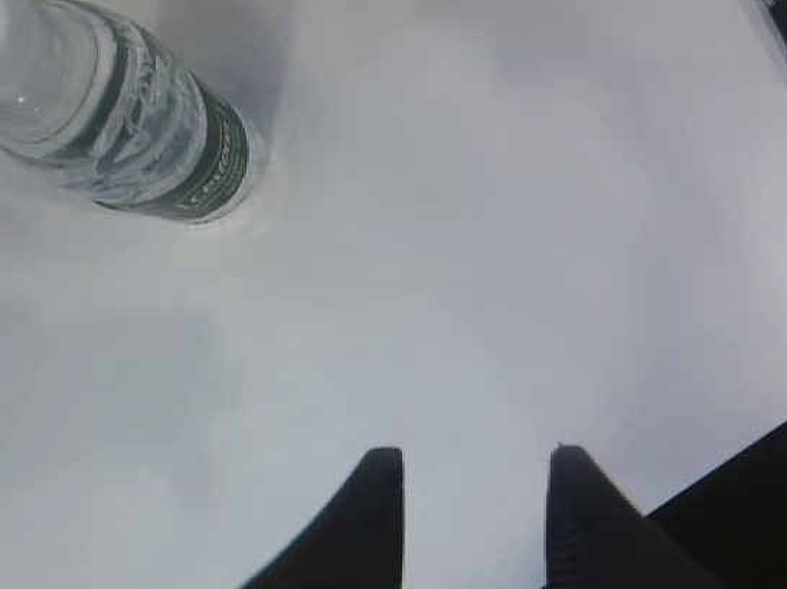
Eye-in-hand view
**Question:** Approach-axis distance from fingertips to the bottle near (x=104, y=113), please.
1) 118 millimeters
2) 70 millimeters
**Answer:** 1

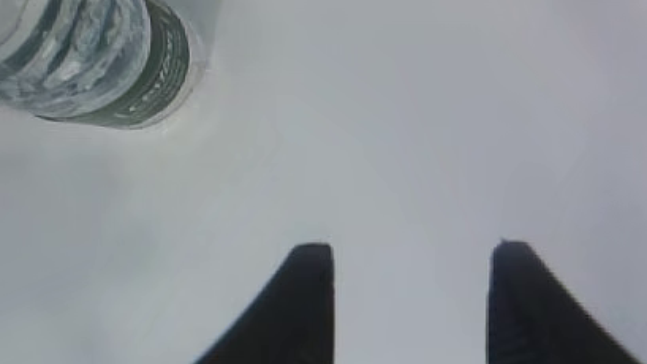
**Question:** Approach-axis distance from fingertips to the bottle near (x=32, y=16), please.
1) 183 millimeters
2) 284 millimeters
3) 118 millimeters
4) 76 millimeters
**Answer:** 3

